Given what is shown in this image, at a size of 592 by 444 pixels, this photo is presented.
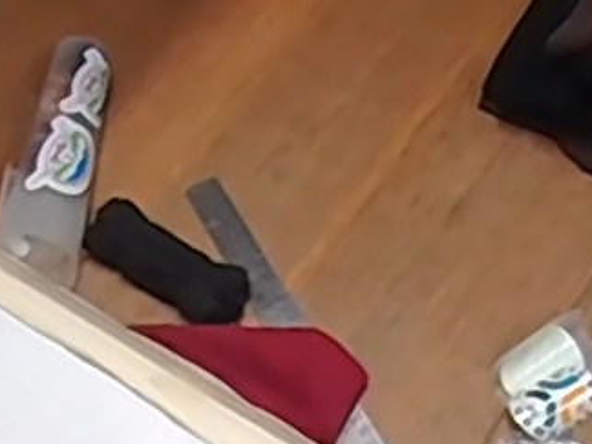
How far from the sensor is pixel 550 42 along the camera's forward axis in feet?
2.738

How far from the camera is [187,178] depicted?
907 mm

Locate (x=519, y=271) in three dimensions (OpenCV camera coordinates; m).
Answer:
(0.161, 0.036, 0.841)

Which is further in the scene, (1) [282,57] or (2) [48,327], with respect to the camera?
(1) [282,57]

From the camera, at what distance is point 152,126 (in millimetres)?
927

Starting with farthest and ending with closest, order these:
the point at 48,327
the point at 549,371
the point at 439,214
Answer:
the point at 439,214 → the point at 549,371 → the point at 48,327

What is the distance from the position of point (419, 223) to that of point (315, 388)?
0.162 meters

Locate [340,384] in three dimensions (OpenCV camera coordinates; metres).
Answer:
(0.030, 0.109, 0.787)

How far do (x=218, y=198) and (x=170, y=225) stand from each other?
0.041 meters

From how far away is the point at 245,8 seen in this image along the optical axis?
103.3 cm

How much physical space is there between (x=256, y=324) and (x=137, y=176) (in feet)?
0.517

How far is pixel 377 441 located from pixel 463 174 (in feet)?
0.728

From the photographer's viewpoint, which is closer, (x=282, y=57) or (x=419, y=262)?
(x=419, y=262)

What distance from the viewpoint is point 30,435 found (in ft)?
2.017

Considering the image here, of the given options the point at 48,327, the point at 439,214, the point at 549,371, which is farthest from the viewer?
the point at 439,214

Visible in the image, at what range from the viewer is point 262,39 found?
96.2cm

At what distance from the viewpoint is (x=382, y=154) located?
2.941 ft

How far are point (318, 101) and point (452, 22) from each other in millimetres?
152

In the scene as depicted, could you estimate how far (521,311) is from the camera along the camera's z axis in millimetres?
825

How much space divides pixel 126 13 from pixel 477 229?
0.376 meters

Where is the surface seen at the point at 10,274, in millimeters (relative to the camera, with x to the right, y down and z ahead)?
(-162, 30, 676)

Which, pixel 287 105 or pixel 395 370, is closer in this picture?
pixel 395 370

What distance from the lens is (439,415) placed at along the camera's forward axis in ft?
2.570
